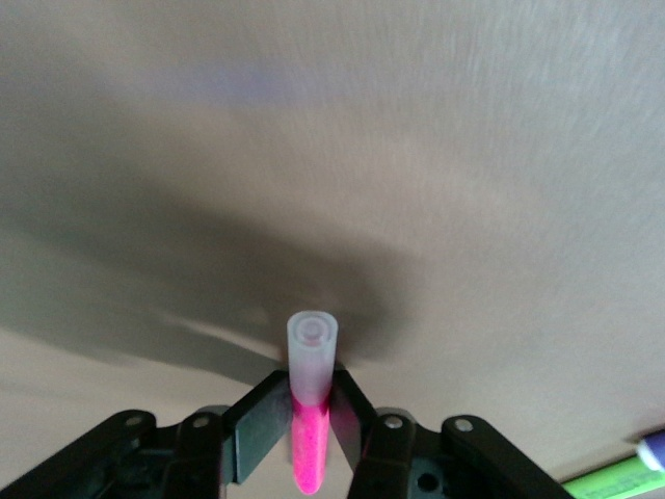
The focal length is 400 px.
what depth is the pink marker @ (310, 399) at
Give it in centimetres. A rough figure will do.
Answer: 14 cm
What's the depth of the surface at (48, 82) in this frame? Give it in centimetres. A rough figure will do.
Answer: 8 cm
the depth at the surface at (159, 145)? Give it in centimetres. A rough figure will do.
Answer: 9 cm
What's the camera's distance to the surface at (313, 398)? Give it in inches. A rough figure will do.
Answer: 6 in
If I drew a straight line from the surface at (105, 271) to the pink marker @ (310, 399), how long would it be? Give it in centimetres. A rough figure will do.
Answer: 8 cm
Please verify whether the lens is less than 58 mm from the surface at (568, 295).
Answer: no
